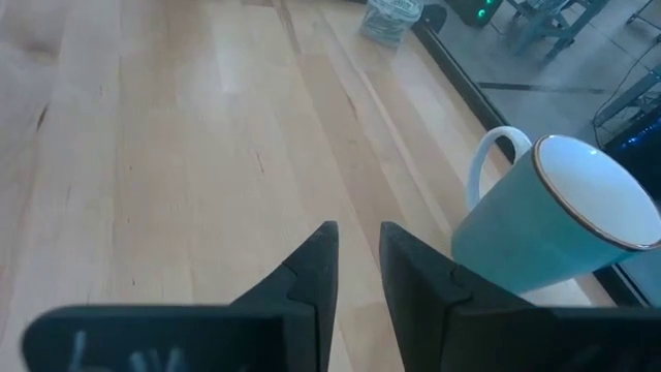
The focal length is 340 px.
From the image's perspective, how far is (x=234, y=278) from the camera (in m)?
0.236

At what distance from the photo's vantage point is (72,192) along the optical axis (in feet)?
0.776

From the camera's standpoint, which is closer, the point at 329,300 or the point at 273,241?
the point at 329,300

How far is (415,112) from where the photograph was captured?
0.430m

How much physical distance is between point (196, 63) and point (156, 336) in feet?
1.235

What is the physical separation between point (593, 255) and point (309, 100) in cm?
29.0

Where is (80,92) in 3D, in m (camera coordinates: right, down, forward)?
(-0.218, -0.081, 0.290)

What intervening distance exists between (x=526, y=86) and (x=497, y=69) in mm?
253

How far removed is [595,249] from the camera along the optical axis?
0.208 metres

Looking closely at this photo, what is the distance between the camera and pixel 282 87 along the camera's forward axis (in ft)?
1.239

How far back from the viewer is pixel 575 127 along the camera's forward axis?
2377 millimetres

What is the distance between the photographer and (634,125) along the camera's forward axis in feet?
7.065

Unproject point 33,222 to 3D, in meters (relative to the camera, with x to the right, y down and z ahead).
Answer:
(-0.193, 0.025, 0.217)

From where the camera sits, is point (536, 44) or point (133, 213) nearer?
point (133, 213)

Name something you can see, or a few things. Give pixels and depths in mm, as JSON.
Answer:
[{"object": "mug", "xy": [547, 221], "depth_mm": 220}]

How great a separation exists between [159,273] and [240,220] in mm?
67

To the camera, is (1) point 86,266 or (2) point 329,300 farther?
(1) point 86,266

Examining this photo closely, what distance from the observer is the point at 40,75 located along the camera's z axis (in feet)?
0.943
